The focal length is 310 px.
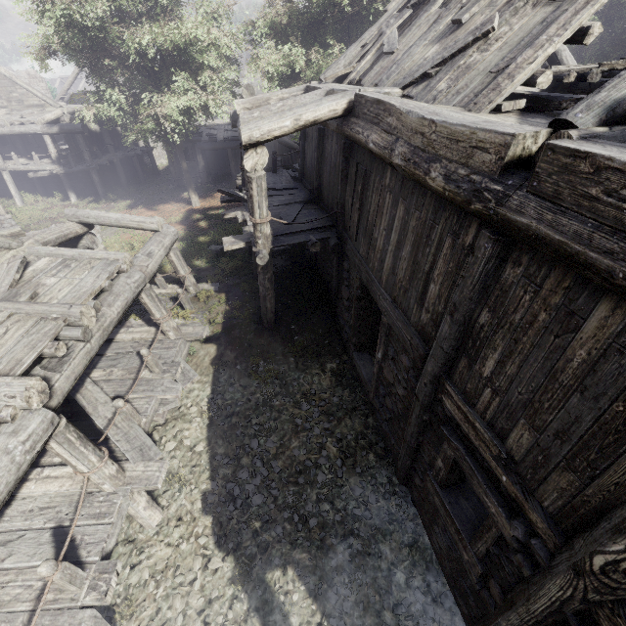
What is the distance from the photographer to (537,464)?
3150 millimetres

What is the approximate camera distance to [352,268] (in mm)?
7688

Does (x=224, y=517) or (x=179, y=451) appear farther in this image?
(x=179, y=451)

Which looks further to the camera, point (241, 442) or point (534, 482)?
point (241, 442)

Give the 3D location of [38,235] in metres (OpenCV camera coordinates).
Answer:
(-6.87, -1.95, 7.83)

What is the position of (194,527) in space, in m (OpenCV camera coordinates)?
(-2.50, 4.52, 6.59)

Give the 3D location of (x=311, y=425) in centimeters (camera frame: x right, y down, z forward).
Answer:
(-4, 290, 802)

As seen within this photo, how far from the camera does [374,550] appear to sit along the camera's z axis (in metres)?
6.20

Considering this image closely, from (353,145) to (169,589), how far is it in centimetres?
949

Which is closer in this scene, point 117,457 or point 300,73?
point 117,457

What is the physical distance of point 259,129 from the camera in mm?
6227

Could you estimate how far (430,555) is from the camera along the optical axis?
20.0 feet

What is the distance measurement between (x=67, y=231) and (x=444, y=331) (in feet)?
32.5

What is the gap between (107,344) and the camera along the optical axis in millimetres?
8953

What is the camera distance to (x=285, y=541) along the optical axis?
20.8 feet

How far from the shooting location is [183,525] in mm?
6598

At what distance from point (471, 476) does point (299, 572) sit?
4.16m

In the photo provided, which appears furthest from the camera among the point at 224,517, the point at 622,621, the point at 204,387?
the point at 204,387

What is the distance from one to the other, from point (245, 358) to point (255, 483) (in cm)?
346

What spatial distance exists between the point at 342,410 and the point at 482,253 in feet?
19.8

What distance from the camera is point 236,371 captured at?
9.16 meters

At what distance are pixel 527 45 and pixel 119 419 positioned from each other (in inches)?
388

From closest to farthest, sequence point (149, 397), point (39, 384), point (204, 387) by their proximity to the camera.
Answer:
point (39, 384) < point (149, 397) < point (204, 387)
